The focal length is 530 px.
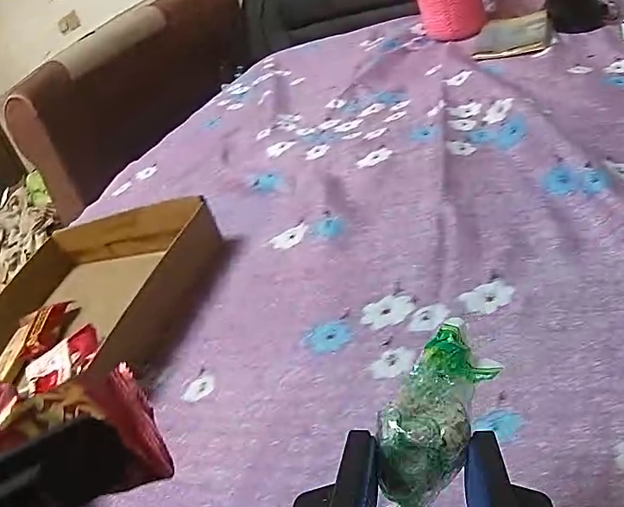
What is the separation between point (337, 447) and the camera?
0.209 m

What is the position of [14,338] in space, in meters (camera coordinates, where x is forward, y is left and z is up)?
(0.394, 0.256, -0.063)

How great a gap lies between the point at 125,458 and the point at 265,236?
0.259 m

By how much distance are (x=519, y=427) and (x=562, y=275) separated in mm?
87

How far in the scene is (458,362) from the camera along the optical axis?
12.6 cm

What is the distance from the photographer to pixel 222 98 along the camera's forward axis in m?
0.720

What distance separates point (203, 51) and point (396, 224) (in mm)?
1698

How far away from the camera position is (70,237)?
1.507ft

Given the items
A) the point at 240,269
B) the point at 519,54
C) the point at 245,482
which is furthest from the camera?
the point at 519,54

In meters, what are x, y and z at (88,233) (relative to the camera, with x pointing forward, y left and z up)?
(0.445, 0.201, 0.021)

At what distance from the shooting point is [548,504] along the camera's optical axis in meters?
0.083

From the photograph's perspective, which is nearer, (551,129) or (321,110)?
(551,129)

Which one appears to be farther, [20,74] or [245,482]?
[20,74]

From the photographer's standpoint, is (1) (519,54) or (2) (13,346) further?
(1) (519,54)

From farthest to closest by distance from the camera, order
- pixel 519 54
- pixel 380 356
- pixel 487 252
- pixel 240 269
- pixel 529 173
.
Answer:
pixel 519 54, pixel 240 269, pixel 529 173, pixel 487 252, pixel 380 356

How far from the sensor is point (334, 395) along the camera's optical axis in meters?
0.234

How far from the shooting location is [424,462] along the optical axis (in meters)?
0.107

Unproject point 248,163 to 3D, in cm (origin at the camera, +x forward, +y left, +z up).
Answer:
(47.6, 5.9, 8.1)

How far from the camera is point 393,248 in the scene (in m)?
0.301

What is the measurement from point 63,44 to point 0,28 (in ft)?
1.997

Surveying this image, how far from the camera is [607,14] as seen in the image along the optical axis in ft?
1.615

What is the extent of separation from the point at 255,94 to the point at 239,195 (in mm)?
276

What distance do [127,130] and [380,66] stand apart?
1185 mm
